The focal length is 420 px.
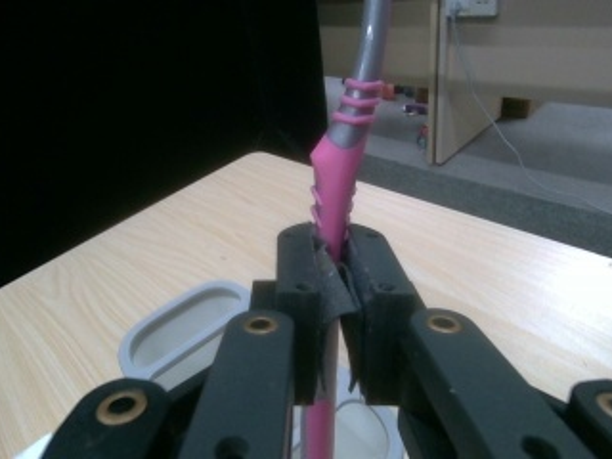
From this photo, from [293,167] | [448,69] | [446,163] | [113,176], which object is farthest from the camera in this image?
[446,163]

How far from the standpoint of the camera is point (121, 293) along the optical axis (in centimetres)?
42.1

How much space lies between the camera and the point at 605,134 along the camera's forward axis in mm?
1793

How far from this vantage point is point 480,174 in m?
1.67

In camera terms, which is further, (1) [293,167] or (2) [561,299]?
(1) [293,167]

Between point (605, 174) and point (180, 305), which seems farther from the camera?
point (605, 174)

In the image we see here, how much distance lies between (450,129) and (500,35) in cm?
38.3

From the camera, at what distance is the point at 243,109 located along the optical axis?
3.576 ft

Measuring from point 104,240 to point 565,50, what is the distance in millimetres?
1422

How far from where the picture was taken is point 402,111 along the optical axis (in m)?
2.24

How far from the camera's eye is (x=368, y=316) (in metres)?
0.08

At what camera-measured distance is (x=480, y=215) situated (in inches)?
57.67

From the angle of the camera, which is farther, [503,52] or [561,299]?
[503,52]

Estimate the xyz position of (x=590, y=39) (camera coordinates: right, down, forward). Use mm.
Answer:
(828, -556, 1242)

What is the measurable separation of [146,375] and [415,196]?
1503 mm

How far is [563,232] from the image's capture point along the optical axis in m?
1.35

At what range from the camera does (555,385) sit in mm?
288

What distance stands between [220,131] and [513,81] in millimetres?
1034

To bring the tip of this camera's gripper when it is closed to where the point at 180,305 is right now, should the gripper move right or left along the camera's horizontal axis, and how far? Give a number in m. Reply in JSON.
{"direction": "left", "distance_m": 0.077}

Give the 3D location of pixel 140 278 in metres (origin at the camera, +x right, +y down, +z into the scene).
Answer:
(-0.178, 0.052, 0.438)

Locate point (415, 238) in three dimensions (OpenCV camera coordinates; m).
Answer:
(0.113, 0.009, 0.433)

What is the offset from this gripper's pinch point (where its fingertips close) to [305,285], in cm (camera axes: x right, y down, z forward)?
(-0.4, 0.4, -3.5)

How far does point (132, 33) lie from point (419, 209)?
0.68 meters

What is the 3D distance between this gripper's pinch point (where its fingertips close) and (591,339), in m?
0.30

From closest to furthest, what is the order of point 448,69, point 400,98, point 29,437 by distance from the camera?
point 29,437 → point 448,69 → point 400,98

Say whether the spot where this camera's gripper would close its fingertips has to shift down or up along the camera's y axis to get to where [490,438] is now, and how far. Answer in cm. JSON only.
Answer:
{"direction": "down", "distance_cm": 1.8}

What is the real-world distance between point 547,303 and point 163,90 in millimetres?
825
